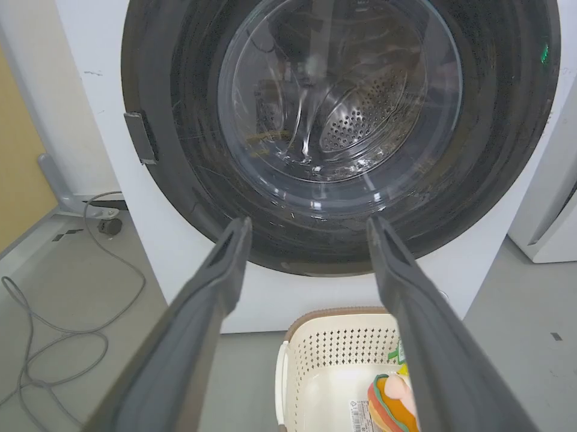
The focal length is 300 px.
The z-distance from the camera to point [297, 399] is 520 mm.
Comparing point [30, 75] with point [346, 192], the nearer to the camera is point [346, 192].
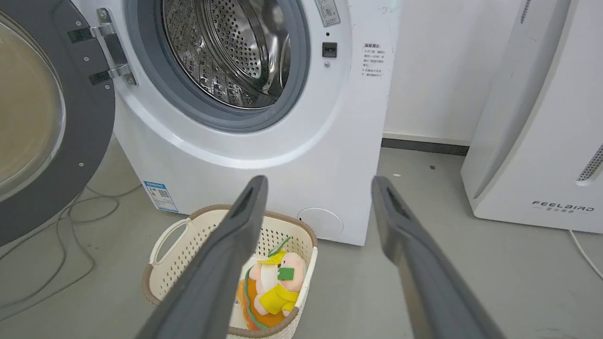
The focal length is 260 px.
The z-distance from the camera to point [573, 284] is 550 mm.
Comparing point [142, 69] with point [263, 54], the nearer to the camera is point [142, 69].
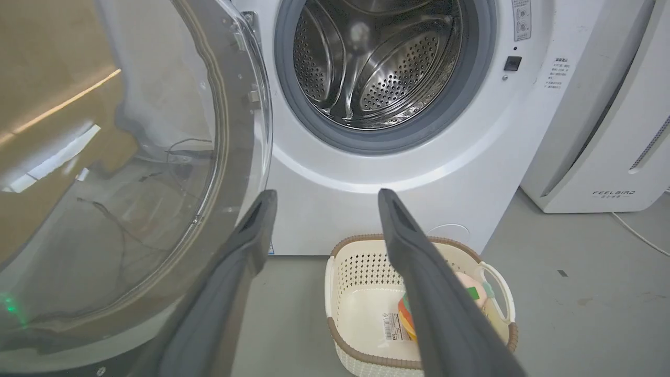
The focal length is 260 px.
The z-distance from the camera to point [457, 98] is 428 mm.
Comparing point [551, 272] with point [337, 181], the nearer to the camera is point [337, 181].
